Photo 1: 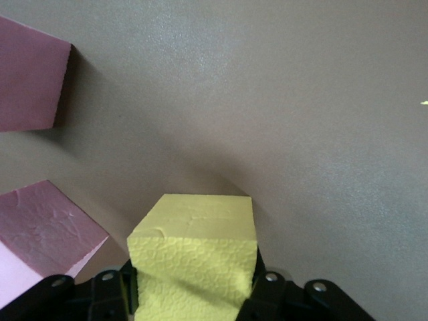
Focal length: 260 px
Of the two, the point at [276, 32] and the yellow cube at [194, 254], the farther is the point at [276, 32].
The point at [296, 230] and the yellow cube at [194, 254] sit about 8.7cm from each other.
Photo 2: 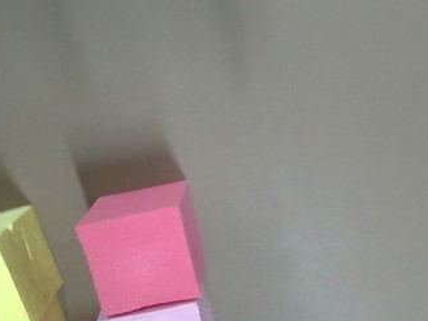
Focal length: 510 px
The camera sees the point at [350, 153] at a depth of 34.2cm.
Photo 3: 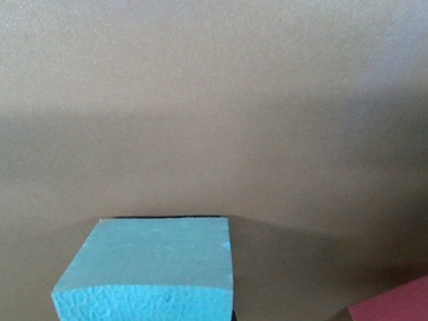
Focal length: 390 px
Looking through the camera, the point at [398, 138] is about 17.2cm away.
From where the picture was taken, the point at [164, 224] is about 17.0cm away.
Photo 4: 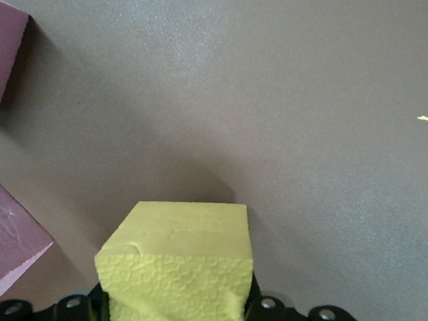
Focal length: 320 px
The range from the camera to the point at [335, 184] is 18.0cm.
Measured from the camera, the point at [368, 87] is 17.0cm away.
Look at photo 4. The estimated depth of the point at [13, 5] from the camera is 17.5cm.
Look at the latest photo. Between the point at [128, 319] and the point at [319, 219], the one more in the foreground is the point at [128, 319].
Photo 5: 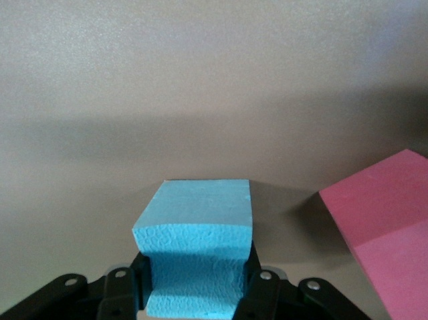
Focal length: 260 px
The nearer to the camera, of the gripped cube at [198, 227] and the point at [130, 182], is the gripped cube at [198, 227].
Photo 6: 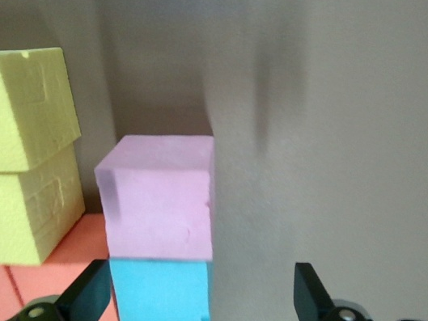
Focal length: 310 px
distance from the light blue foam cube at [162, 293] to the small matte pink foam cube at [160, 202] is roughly 6.5cm
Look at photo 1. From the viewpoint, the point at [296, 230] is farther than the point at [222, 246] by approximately 6.1cm.
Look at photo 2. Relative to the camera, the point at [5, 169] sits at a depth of 34.7cm.
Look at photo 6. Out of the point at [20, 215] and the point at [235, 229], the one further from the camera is the point at [235, 229].
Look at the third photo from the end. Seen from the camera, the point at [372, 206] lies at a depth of 18.1cm.
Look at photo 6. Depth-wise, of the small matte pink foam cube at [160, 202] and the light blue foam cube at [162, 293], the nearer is the small matte pink foam cube.
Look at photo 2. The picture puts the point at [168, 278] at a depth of 29.8cm.
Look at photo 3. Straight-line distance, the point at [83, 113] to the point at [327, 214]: 11.8cm.
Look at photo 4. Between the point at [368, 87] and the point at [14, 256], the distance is 20.9cm.
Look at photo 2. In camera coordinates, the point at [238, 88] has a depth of 33.4cm.
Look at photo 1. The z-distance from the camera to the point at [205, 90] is 16.4cm.
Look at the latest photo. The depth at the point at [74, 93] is 21.2cm.
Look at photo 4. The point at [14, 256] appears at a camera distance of 16.6cm.
